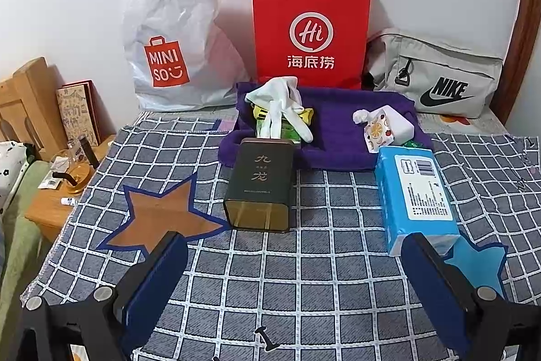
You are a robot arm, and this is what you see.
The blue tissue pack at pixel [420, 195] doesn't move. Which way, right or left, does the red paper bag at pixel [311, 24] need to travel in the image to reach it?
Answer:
right
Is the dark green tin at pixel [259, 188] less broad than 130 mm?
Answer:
yes
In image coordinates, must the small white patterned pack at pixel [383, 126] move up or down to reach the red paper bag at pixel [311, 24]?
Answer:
up
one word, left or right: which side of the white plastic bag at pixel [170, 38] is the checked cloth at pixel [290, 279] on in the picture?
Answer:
right
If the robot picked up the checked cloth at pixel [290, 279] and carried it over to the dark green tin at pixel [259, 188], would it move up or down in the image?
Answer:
up
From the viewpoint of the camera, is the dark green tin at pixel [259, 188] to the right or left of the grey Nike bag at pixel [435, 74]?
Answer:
left
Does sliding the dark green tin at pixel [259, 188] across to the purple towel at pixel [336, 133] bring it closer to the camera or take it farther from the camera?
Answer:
farther
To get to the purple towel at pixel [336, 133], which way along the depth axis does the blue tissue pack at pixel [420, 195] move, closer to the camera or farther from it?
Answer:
farther
